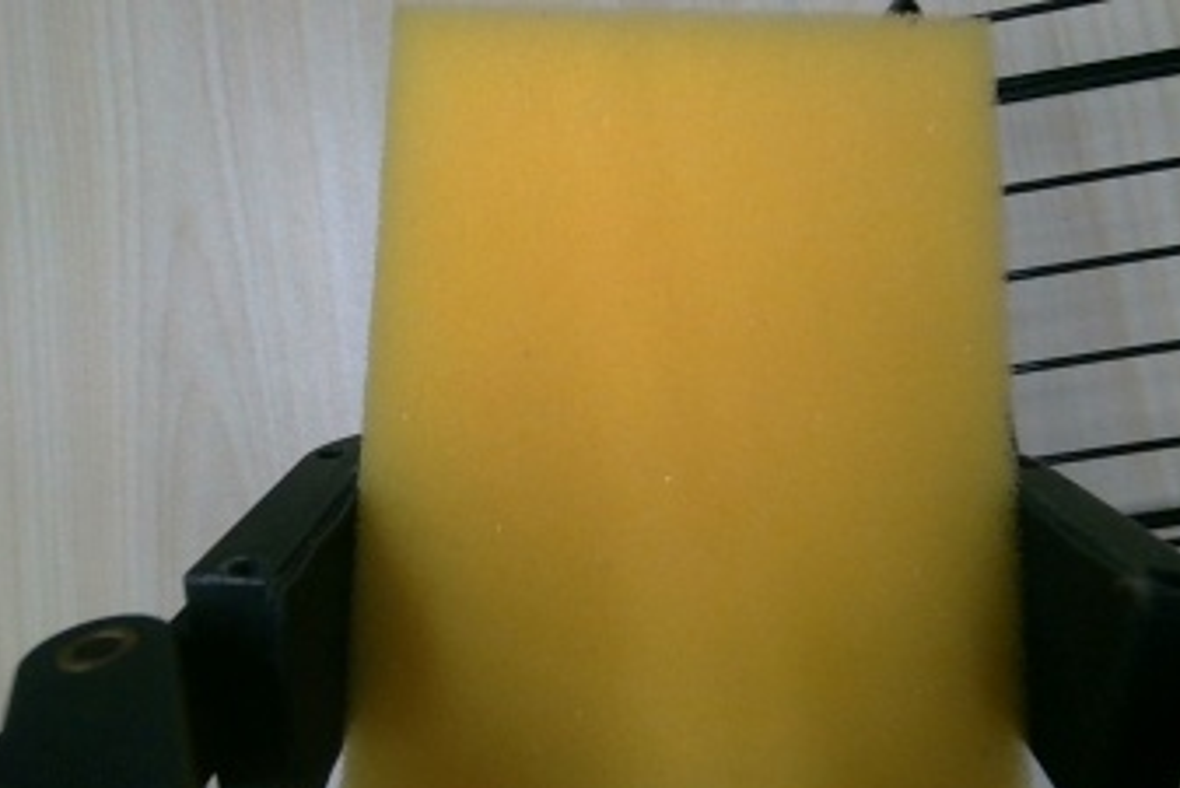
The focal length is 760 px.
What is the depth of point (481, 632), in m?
0.067
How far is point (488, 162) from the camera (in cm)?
7.0
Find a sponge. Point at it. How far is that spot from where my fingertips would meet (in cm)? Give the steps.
Where the fingertips would meet: at (647, 464), depth ~ 11.2 cm
Sponge: at (688, 422), depth ~ 6.7 cm
Ahead = object depth - fingertip depth = 6.7 - 11.2 = -4.5 cm
Right of the fingertips ~ 0.0 cm
Down from the fingertips ~ -0.6 cm
Straight-line distance = sqrt(ahead**2 + right**2 + down**2) = sqrt((-4.5)**2 + 0.0**2 + (-0.6)**2) = 4.5 cm
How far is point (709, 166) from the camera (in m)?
0.070
